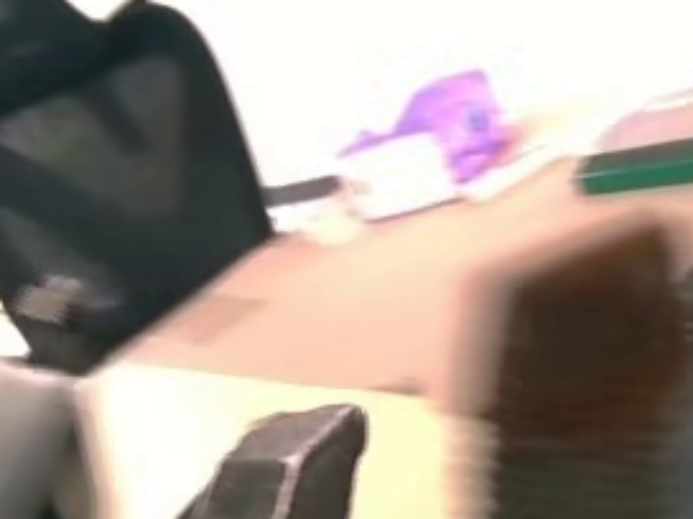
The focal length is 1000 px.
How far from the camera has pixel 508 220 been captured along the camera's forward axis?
67.1cm

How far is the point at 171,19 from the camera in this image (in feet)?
3.45

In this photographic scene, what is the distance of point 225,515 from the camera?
0.240ft

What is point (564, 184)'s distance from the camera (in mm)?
681

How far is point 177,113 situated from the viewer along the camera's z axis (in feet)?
3.54

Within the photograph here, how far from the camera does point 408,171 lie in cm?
76.4
